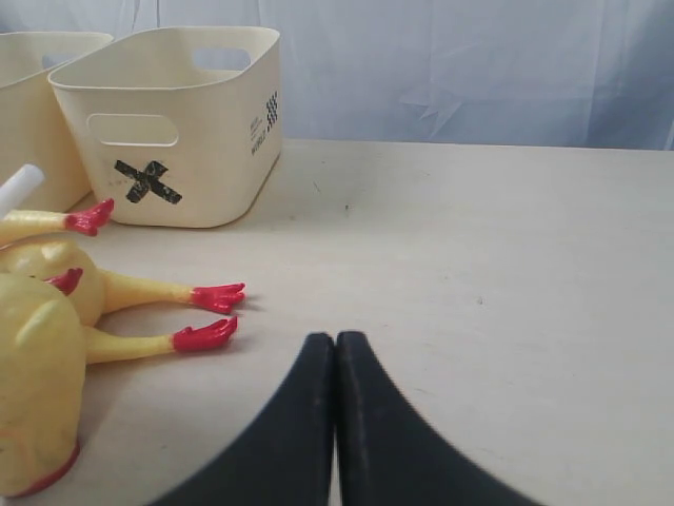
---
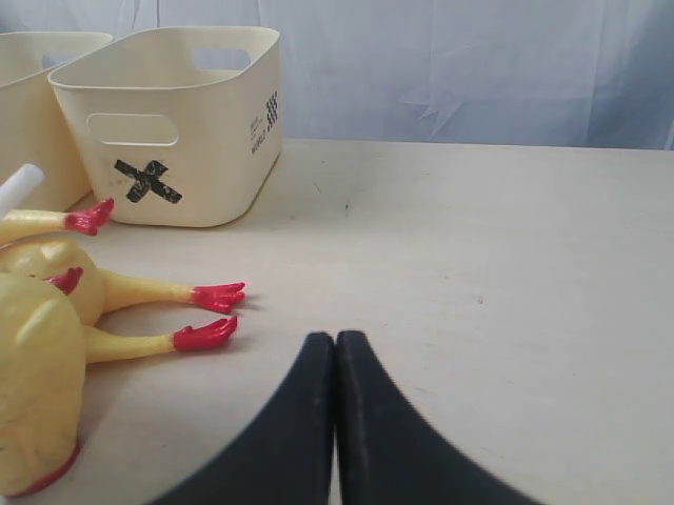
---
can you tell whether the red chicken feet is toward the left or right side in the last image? left
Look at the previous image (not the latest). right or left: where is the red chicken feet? left
